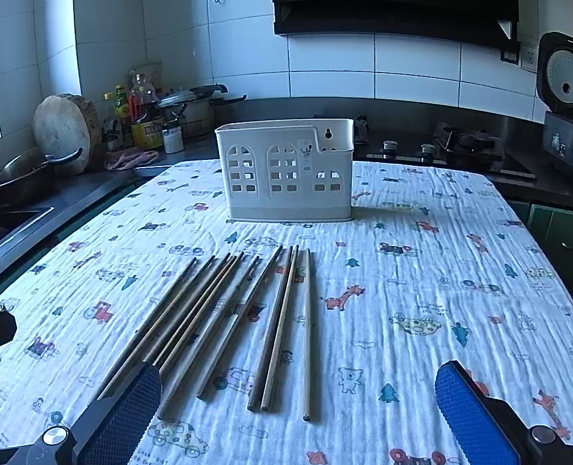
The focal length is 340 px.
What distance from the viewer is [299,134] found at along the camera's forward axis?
0.443 meters

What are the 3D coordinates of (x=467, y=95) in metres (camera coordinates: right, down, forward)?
(0.679, -0.544, 1.089)

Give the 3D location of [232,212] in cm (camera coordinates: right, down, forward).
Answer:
(-8.5, -3.1, 52.4)

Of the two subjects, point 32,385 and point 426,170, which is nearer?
point 32,385

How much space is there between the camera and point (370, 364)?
0.853 feet

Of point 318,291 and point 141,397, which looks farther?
point 318,291

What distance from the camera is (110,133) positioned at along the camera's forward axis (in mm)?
1025

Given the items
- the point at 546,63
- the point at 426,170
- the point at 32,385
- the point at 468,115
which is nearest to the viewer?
the point at 32,385

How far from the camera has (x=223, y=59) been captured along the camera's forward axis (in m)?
1.265

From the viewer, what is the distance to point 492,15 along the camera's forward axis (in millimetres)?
849

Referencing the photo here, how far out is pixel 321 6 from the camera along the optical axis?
40.89 inches

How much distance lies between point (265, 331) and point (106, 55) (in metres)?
1.309

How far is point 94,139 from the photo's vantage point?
92.6 centimetres

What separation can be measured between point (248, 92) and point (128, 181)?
25.03 inches

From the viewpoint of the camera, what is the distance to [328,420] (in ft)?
0.706

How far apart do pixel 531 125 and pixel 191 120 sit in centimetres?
132.2

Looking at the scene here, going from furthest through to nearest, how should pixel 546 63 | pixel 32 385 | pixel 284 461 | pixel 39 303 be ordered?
pixel 546 63
pixel 39 303
pixel 32 385
pixel 284 461

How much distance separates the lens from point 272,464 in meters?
0.186

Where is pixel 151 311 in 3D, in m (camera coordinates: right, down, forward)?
(-0.146, 0.083, 0.339)

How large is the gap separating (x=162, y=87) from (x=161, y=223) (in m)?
1.117

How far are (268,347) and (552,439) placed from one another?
0.249 m

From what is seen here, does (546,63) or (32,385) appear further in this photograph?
(546,63)

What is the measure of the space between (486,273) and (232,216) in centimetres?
37.4
